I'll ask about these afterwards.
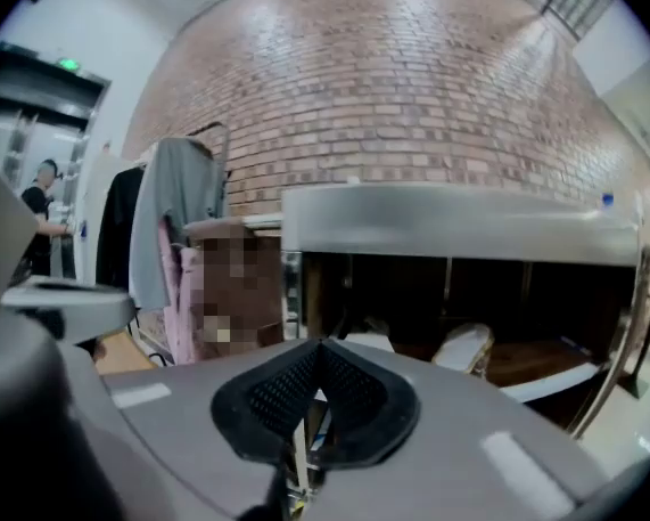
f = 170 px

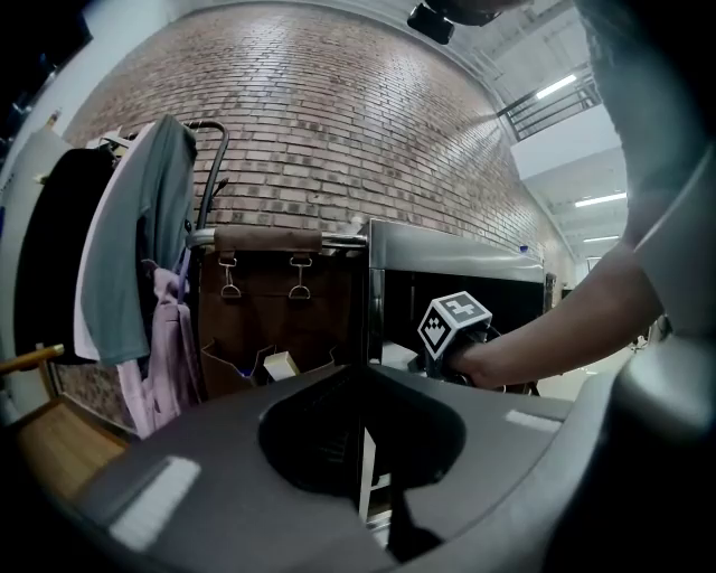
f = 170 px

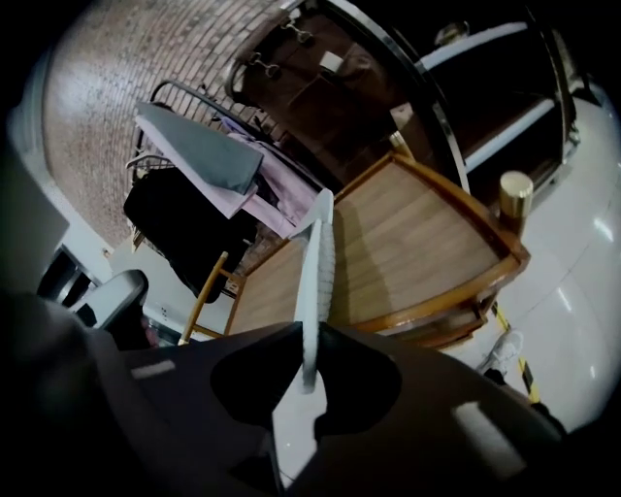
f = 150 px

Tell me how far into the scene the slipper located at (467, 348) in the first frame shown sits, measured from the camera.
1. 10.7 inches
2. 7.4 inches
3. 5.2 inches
1
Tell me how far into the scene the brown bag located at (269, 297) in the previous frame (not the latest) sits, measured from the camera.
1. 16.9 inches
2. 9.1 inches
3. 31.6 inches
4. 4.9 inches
2
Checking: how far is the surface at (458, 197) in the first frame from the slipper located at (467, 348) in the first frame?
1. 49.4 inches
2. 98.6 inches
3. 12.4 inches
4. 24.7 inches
3
